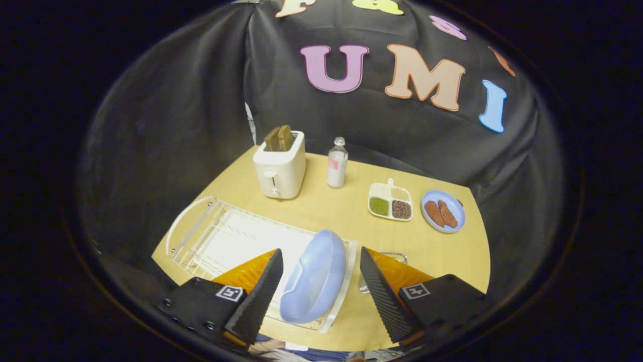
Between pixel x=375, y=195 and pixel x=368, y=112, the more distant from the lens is pixel x=368, y=112.
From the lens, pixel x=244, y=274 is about 0.089m away.
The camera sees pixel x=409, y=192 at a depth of 0.570m.
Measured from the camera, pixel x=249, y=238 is 0.389m away.
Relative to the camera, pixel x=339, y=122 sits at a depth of 0.752m.
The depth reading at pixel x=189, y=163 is 0.459m.
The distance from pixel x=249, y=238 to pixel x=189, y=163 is 0.417m.
